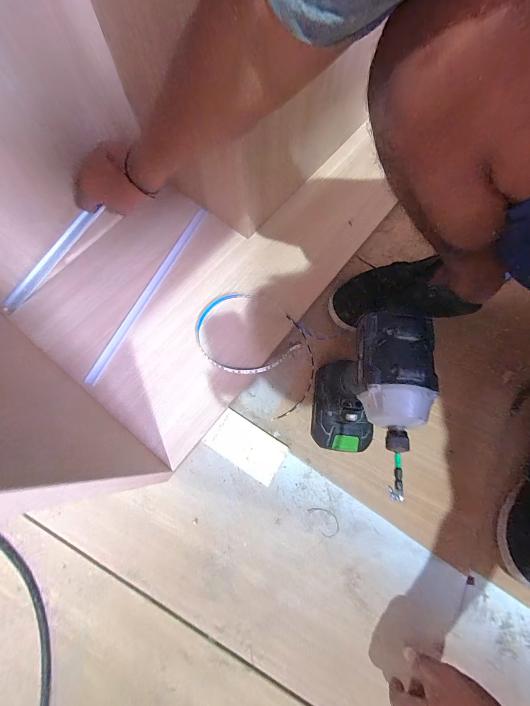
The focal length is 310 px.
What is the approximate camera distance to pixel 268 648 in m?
0.378

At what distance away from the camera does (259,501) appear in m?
0.433

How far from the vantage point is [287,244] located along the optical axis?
0.521 meters

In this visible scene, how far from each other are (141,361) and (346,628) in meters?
0.440

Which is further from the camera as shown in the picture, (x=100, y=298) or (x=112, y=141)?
(x=100, y=298)

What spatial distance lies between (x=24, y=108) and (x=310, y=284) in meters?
0.431

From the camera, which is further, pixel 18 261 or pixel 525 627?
pixel 18 261

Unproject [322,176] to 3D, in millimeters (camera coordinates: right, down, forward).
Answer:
(107, -328, 571)

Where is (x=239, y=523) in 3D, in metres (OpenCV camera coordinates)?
(-0.035, 0.235, 0.426)

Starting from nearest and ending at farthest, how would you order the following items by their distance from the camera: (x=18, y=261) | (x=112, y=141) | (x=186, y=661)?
(x=186, y=661) → (x=112, y=141) → (x=18, y=261)

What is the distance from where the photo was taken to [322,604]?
1.295 feet

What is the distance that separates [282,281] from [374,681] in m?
0.530

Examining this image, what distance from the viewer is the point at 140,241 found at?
1.718 feet

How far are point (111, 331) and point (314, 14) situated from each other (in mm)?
433

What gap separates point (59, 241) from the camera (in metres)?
0.477

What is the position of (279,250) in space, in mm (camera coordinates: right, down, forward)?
(24, -172, 516)

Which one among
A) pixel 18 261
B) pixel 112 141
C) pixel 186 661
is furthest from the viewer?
pixel 18 261

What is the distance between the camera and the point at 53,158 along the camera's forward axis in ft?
1.365

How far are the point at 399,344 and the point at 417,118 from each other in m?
0.157

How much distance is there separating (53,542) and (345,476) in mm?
402

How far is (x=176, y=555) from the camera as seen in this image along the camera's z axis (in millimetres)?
409

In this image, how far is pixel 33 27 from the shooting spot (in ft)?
1.150

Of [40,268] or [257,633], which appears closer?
[257,633]
